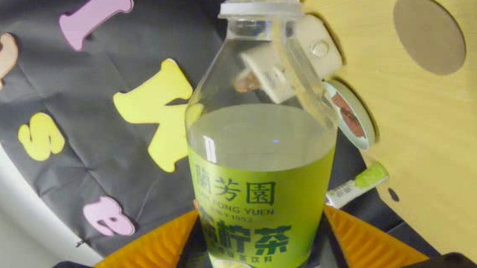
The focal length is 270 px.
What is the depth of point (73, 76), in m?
0.82
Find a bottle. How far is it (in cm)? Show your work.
Pixel: (259, 110)
Edge pixels: (188, 144), (336, 128)
Size in pixels = √((336 - 188)² + (144 - 128)²) = 149 px
Actual size ≈ 5.6 cm
Distance from the camera = focal length · actual size / size in pixels = 270 · 5.6 / 149 = 10.1 cm
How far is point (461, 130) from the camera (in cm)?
31.6
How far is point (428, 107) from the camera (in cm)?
38.9
